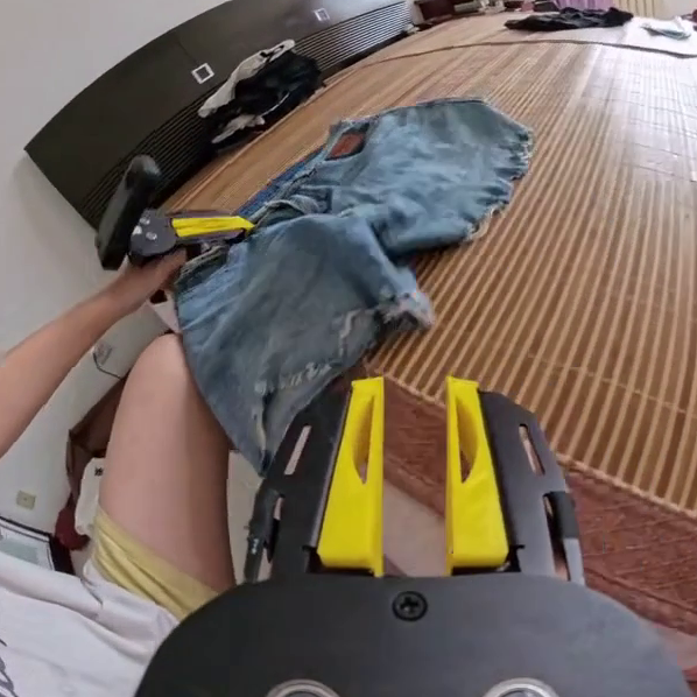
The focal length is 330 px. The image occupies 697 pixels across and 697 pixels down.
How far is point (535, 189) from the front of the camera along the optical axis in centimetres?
31.4

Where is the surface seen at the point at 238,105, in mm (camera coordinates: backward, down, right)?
(-958, -838, -429)

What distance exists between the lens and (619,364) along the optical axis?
0.182 metres

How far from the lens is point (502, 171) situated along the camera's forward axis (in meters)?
0.346

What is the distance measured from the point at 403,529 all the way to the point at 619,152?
501 millimetres

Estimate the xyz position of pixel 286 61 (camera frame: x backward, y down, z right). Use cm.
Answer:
(-93.4, -103.4, -28.5)

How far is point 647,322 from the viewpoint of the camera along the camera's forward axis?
183 millimetres

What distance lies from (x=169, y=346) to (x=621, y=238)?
0.552 metres

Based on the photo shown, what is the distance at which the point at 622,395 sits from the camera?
0.171m

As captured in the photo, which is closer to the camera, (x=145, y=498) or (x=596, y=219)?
(x=596, y=219)

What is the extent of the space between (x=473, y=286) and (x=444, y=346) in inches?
2.71

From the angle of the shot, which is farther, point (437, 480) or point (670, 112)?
point (670, 112)

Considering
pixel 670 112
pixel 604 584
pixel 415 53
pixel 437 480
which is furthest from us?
pixel 415 53

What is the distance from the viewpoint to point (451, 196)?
0.343 metres

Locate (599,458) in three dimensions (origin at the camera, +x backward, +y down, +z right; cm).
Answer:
(-16.0, 7.2, 15.5)

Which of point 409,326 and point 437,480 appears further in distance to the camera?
point 409,326

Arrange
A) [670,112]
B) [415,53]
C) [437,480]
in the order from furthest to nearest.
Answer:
1. [415,53]
2. [670,112]
3. [437,480]

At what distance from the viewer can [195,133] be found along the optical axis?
1255 mm

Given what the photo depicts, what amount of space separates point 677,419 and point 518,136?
42.2 cm

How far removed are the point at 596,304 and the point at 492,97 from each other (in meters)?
0.543

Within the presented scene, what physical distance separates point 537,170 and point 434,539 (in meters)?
0.419

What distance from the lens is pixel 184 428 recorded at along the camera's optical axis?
0.380 meters

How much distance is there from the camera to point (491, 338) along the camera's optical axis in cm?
25.1
